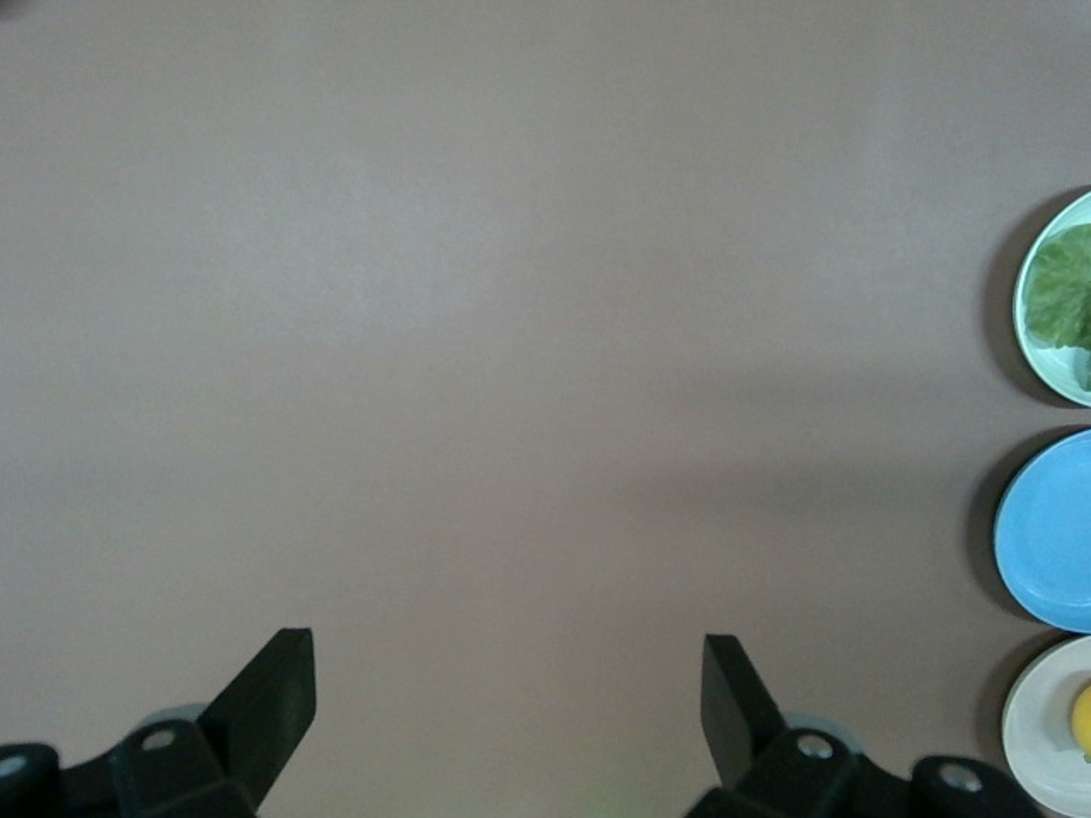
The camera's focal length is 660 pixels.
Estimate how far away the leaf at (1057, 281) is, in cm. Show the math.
True size ≈ 9.9 cm
Opposite edges: (1057, 234), (1057, 346)
Size in the image = 346 - 234 = 112 px
Depth = focal length · true size / size in the image = 660 · 9.9 / 112 = 58.3 cm
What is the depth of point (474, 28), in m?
0.572
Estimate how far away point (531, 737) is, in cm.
67.4
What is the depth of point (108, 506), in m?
0.648
